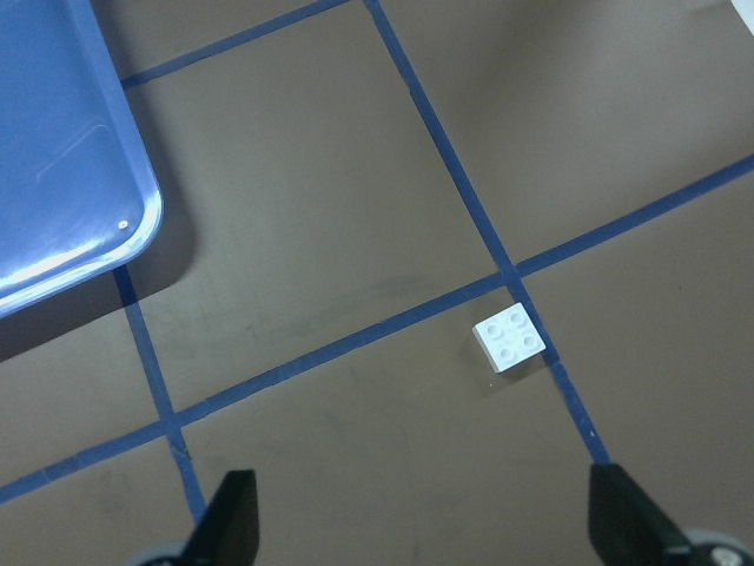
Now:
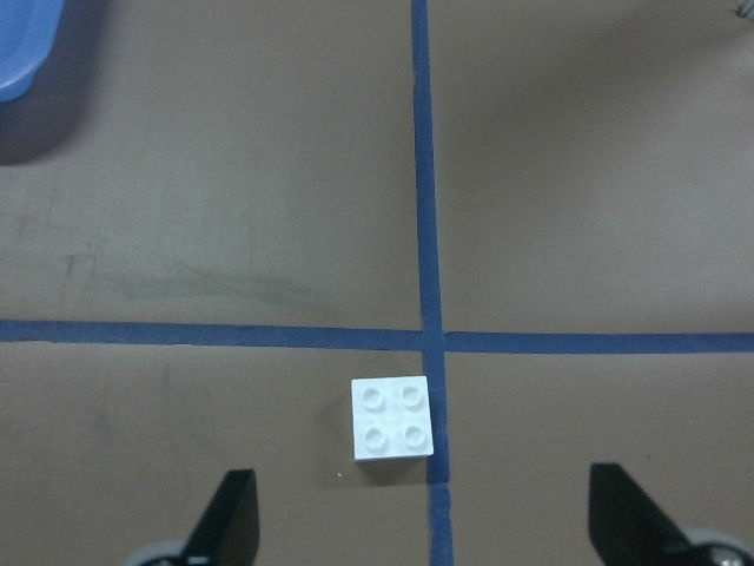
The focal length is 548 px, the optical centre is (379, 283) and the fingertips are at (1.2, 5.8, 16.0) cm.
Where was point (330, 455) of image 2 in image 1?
[478, 376]
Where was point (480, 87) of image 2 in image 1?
[458, 70]
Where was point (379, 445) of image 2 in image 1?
[511, 357]
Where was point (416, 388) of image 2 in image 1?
[517, 312]
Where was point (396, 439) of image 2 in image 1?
[519, 349]
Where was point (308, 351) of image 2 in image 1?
[433, 318]
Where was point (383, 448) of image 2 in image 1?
[514, 358]
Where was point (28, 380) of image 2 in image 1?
[272, 414]
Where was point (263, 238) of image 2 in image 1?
[365, 257]
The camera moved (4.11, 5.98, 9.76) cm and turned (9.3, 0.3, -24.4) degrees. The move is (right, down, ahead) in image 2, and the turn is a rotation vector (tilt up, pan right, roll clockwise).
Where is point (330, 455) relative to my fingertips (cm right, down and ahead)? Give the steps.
Same point in image 1: (478, 376)
Lens distortion: small
Without the rotation = (478, 376) rotated by (-9.3, -0.3, 24.4) degrees = (411, 502)
Shift in x = 411 − 330 = 81 px
Pixels from centre = 411 − 379 = 32 px
Depth = (focal length × move right − pixels from centre × move ahead) ÷ shift = (548 × 4.11 − 32 × 9.76) ÷ 81 = (2252.28 − 312.32) ÷ 81 = 1939.96 ÷ 81 = 24.0 cm
Right of the camera = (x − centre x) × depth ÷ focal length = (330 − 379) × 24.0 ÷ 548 = -2.1 cm
Down from the camera = (y − centre y) × depth ÷ focal length = (455 − 283) × 24.0 ÷ 548 = 7.5 cm
Offset = (right, down, depth) − fingertips = (-2.1, 7.5, 24.0) − (1.2, 5.8, 16.0) = (-3.3, 1.7, 8.0) cm
Between the fingers? no
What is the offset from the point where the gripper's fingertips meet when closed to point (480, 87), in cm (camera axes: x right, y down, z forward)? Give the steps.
Same point in image 1: (458, 70)
Lens distortion: small
Without the rotation = (458, 70) rotated by (-9.3, -0.3, 24.4) degrees = (511, 213)
Shift in y = 213 − 87 = 126 px
Pixels from centre = 213 − 283 = -70 px
Depth = (focal length × move down − pixels from centre × move ahead) ÷ shift = (548 × 5.98 − (-70) × 9.76) ÷ 126 = (3277.04 − (-683.2)) ÷ 126 = 3960.24 ÷ 126 = 31.4 cm
Right of the camera = (x − centre x) × depth ÷ focal length = (480 − 379) × 31.4 ÷ 548 = 5.8 cm
Down from the camera = (y − centre y) × depth ÷ focal length = (87 − 283) × 31.4 ÷ 548 = -11.2 cm
Offset = (right, down, depth) − fingertips = (5.8, -11.2, 31.4) − (1.2, 5.8, 16.0) = (4.6, -17.0, 15.4) cm
Between the fingers? no
